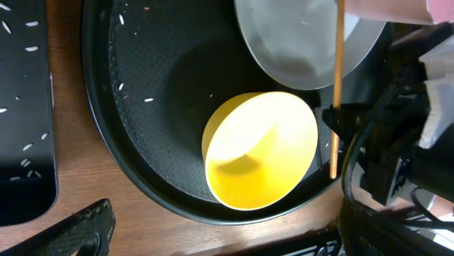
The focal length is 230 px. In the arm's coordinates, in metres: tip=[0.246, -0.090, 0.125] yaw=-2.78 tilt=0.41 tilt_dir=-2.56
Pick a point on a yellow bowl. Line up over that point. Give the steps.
Yellow bowl: pixel (259, 141)
Where the gripper would land: (169, 116)
Gap right in the image ≈ 0.096 m
Gap up in the image ≈ -0.040 m
Image right, in the arm's axes = (cos(yaw), sin(yaw)) = (cos(-2.78), sin(-2.78)) = (-0.935, -0.354)
Image up, in the arm's axes = (-sin(yaw), cos(yaw)) = (0.354, -0.935)
Move = gap right · image right + gap up · image up = 0.096 · (-0.935, -0.354) + (-0.040) · (0.354, -0.935) = (-0.104, 0.003) m
Target = tip + move = (0.246, -0.090) + (-0.104, 0.003) = (0.142, -0.087) m
Length of the move = √((-0.104)² + 0.003²) = 0.104 m
Lined up already (within 0.02 m)? 0.104 ≥ 0.02, so no
